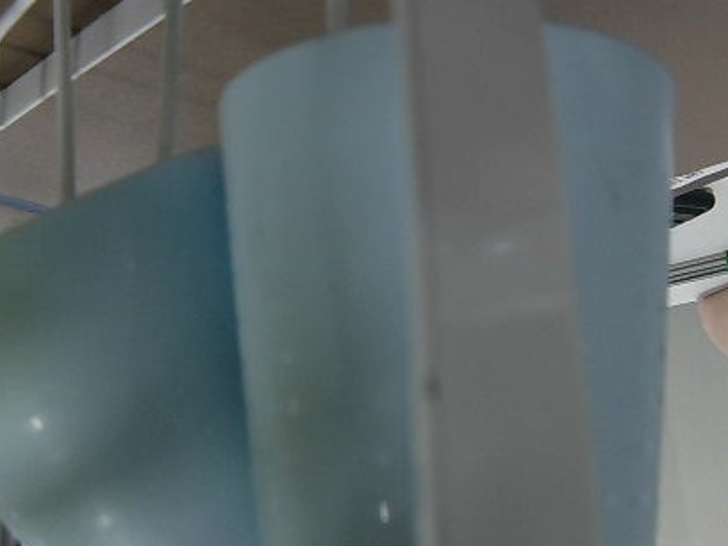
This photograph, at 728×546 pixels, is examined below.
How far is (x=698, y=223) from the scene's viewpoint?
0.758m

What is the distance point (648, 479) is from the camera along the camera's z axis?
0.115 meters

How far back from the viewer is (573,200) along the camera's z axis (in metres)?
0.106

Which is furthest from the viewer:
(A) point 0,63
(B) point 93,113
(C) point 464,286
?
(B) point 93,113

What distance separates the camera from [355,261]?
0.340 ft

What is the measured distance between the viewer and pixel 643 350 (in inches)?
4.52

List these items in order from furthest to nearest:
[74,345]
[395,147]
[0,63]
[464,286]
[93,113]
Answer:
1. [93,113]
2. [0,63]
3. [74,345]
4. [395,147]
5. [464,286]

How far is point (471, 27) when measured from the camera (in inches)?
2.61

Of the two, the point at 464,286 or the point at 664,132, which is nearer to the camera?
the point at 464,286

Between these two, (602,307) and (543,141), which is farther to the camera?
(602,307)

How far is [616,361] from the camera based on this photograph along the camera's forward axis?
0.110 metres

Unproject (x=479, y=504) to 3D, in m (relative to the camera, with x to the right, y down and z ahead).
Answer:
(0.009, 0.017, 0.061)

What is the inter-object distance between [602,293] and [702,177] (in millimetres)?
404

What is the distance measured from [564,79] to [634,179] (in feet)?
0.058

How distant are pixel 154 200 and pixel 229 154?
0.020 m

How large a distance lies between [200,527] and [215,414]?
0.061 ft

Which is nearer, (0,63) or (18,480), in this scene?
(18,480)

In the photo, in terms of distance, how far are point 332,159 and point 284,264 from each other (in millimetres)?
16

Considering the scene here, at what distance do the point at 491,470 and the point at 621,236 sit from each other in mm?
58

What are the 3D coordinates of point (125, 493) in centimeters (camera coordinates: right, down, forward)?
(-3.9, 3.6, 13.7)

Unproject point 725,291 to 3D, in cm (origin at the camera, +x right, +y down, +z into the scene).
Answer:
(43.8, 2.3, 98.4)

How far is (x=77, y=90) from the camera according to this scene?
277 mm

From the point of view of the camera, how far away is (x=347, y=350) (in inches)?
4.13
